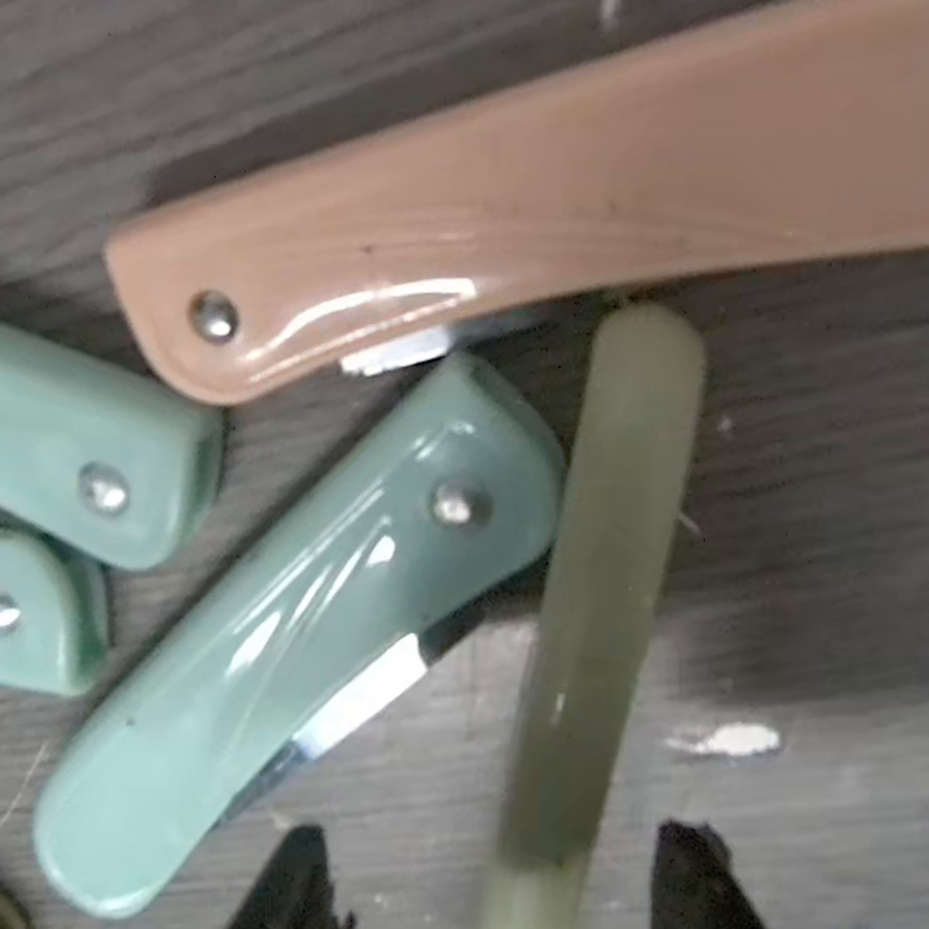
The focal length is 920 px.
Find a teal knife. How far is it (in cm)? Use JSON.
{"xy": [329, 620], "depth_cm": 11.2}
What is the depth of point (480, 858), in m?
0.126
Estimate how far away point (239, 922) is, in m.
0.083
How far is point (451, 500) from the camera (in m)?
0.104
